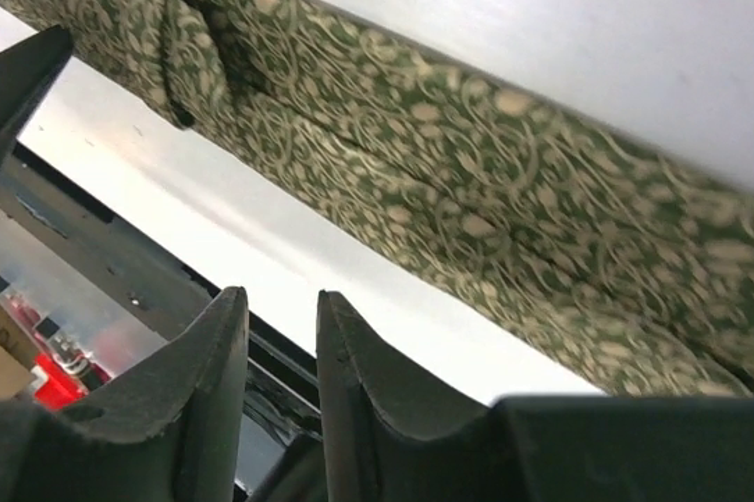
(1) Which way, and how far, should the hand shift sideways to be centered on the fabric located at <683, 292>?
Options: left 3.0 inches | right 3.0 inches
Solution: right 3.0 inches
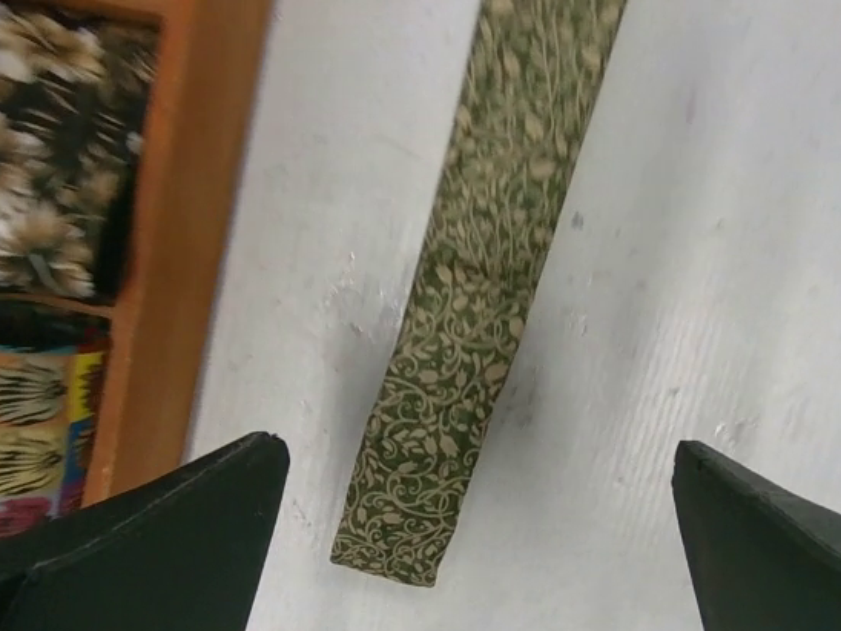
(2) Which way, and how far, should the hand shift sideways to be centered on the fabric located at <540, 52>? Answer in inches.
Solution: right 0.7 inches
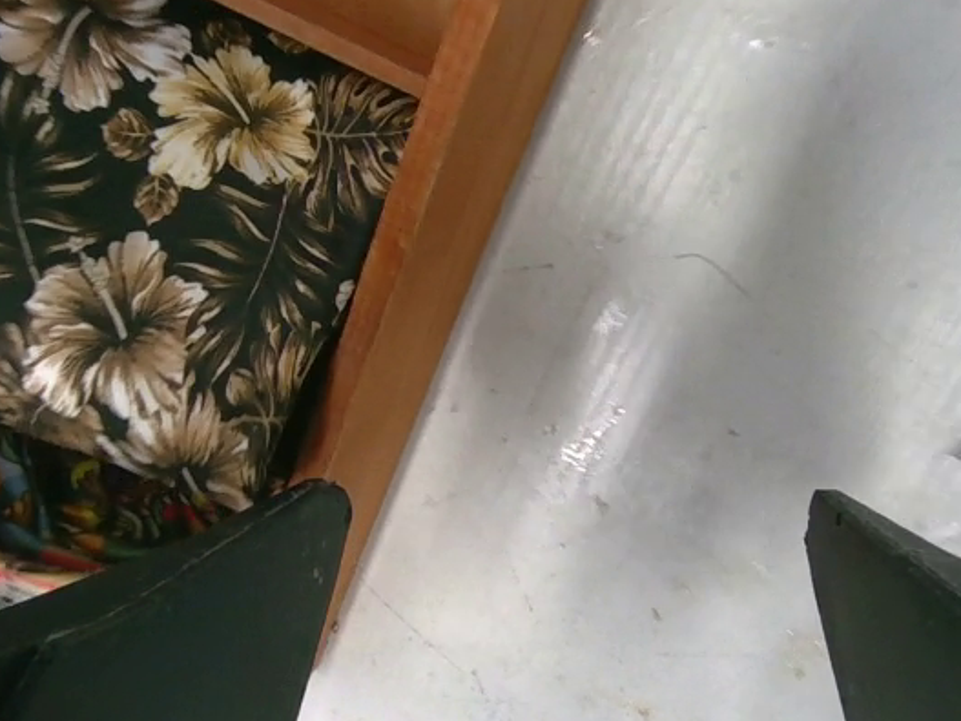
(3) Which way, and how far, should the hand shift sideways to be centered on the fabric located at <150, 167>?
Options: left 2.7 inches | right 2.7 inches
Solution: left 2.7 inches
